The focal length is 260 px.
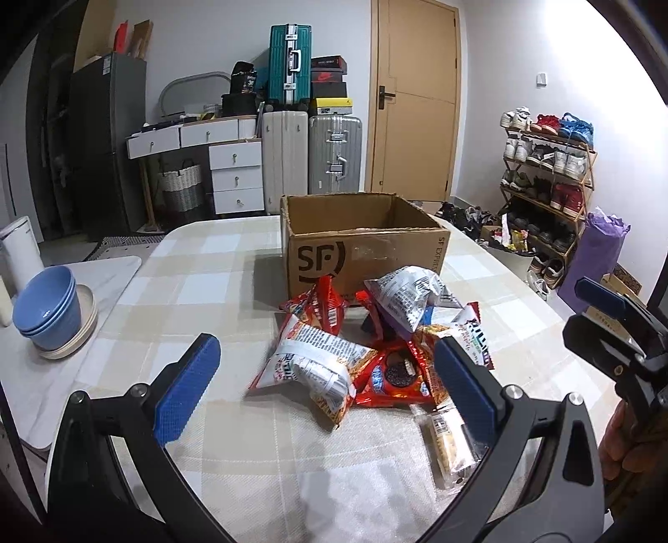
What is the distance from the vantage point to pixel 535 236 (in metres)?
1.58

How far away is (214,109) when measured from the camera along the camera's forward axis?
5.282 feet

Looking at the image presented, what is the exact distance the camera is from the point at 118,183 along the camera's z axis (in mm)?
1354

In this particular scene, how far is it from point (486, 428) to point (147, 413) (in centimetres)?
10.2

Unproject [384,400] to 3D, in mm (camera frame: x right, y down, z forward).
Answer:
(52, 122, 200)

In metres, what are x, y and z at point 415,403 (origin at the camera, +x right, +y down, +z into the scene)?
(0.081, 0.128, 0.198)

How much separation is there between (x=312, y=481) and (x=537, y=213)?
246.5 cm

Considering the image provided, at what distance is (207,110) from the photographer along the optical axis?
1.60 meters

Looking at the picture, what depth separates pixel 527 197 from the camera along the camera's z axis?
5.343 ft

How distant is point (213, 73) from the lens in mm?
1502

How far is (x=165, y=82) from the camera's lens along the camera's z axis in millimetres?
1436

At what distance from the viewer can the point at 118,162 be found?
4.203ft

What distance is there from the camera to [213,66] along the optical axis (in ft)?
4.88

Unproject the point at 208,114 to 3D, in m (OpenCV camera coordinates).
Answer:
(-0.926, -1.167, 1.589)
